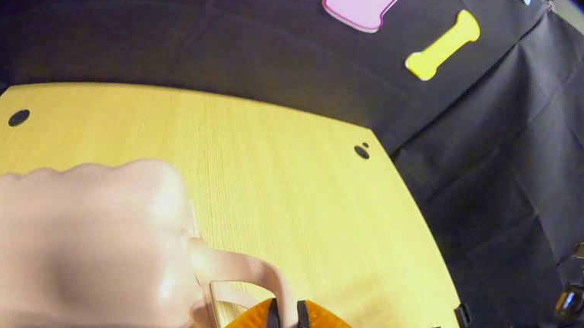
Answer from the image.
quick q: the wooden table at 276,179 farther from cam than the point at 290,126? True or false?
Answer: false
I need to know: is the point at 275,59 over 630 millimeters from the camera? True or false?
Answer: false
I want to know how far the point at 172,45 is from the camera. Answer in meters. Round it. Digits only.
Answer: 0.38
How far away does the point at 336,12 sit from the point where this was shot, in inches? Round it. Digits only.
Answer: 15
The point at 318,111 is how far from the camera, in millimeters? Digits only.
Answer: 685
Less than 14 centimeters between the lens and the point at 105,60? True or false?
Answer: false
